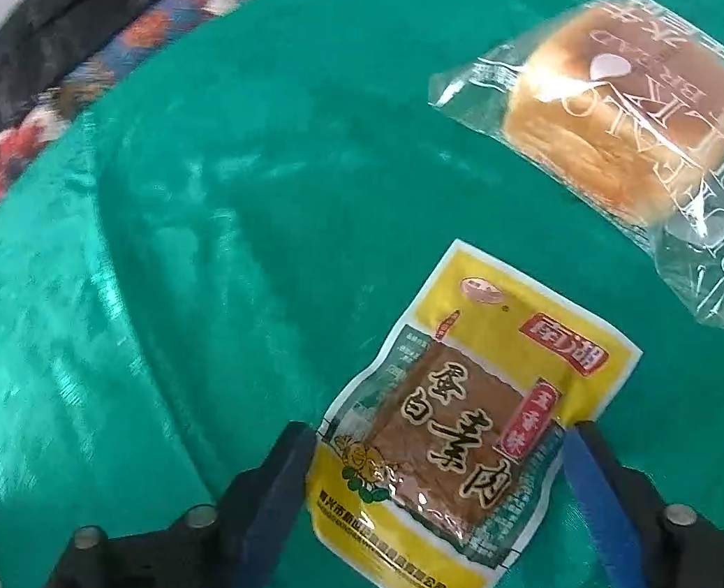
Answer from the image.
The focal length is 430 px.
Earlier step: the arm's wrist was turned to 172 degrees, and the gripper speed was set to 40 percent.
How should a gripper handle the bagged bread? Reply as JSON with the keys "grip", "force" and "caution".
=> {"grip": "close gently around the sides of the bread", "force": "low", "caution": "avoid squashing the soft bread or tearing the bag"}
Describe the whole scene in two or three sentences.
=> A sealed snack packet with Chinese writing lies between the two dark jaws of a gripper on a shiny green surface. A bread roll in a clear printed bag sits at the upper right. Some dark and floral-patterned fabric shows in the upper left corner.
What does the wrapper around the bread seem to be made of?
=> Clear plastic film
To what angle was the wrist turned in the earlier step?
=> 172 degrees
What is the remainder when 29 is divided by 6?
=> The remainder is 5, because 6 times 4 is 24.
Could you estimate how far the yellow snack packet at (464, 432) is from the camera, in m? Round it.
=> 0.10 meters.
